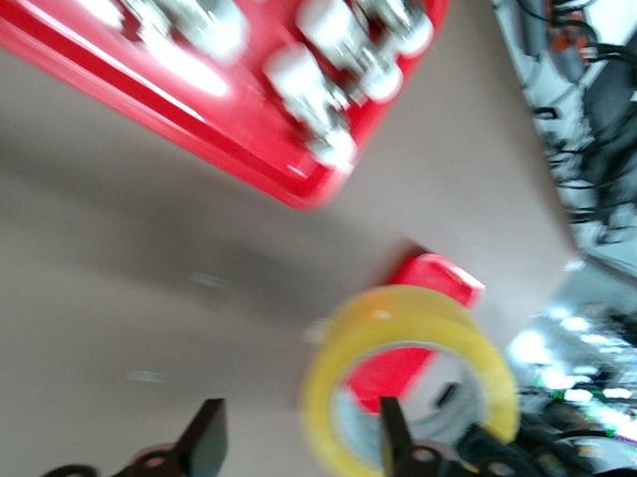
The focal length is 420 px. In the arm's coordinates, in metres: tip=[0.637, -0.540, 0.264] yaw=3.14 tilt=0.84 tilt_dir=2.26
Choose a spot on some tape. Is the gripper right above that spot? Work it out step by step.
Tape: pixel (386, 316)
Where the gripper would land: (120, 167)
Offset right in the image ≈ 0.084 m
Offset up in the image ≈ -0.033 m
Image right, in the arm's axes = (cos(yaw), sin(yaw)) = (cos(3.14), sin(3.14)) = (-1.000, 0.002)
Image up, in the arm's axes = (-sin(yaw), cos(yaw)) = (-0.002, -1.000)
Move = offset right × image right + offset up × image up = 0.084 × (-1.000, 0.002) + (-0.033) × (-0.002, -1.000) = (-0.084, 0.033) m
New position = tip + move = (0.637, -0.540) + (-0.084, 0.033) = (0.553, -0.507) m
Length of the move = √((-0.084)² + 0.033²) = 0.090 m
Lined up (within 0.02 m)? 0.090 ≥ 0.02, so no
